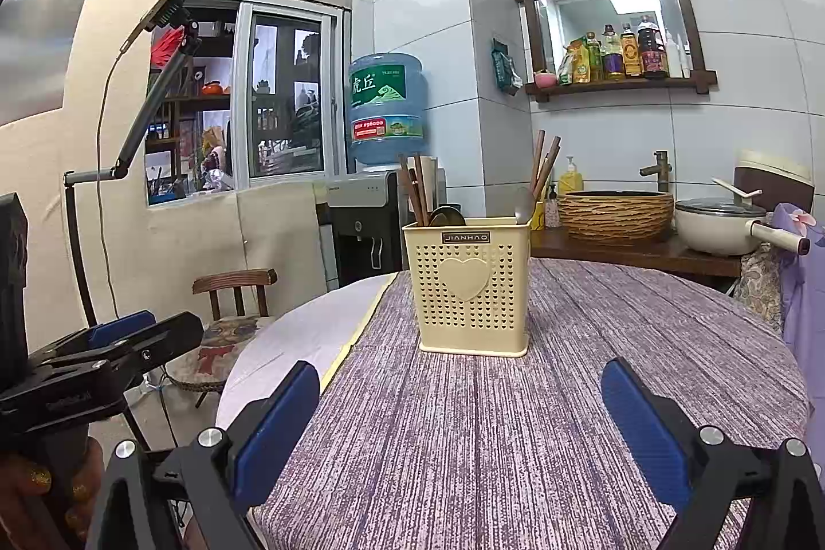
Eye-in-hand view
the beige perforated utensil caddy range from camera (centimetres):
38.6
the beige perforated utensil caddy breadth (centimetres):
13.2
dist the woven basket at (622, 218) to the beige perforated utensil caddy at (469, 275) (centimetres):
66.7
